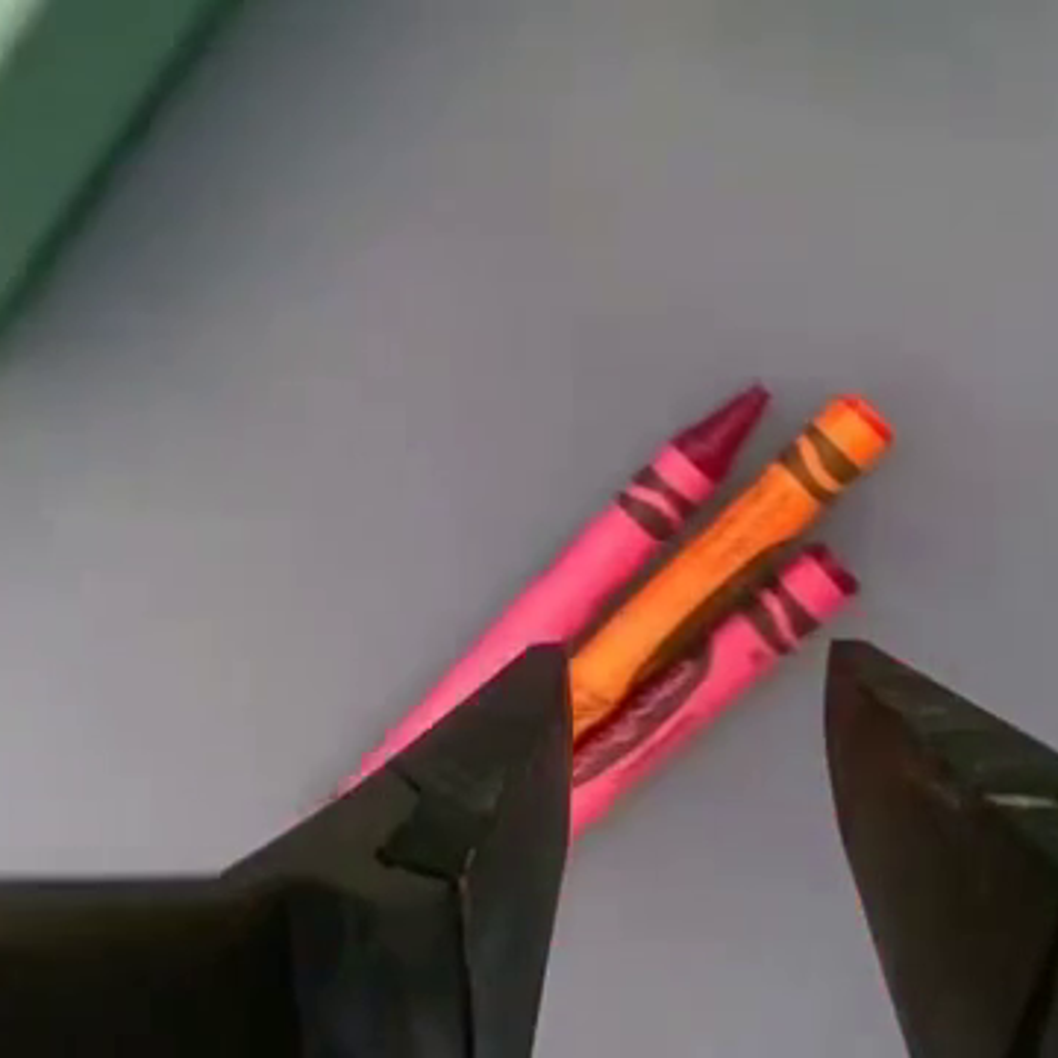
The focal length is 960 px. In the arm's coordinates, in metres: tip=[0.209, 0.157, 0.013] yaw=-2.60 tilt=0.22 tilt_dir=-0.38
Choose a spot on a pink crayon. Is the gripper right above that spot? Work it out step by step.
Pink crayon: pixel (683, 700)
Going straight down, the gripper lands at: (712, 652)
Offset right in the image ≈ -0.004 m
Offset up in the image ≈ -0.006 m
Image right, in the arm's axes = (cos(yaw), sin(yaw)) = (cos(-2.60), sin(-2.60)) = (-0.857, -0.516)
Image up, in the arm's axes = (-sin(yaw), cos(yaw)) = (0.516, -0.857)
Move = offset right × image right + offset up × image up = -0.004 × (-0.857, -0.516) + (-0.006) × (0.516, -0.857) = (0.000, 0.007) m
Target = tip + move = (0.209, 0.157) + (0.000, 0.007) = (0.209, 0.164) m
Distance to move = √(0.000² + 0.007²) = 0.007 m
Lined up (within 0.02 m)? 0.007 < 0.02, so yes
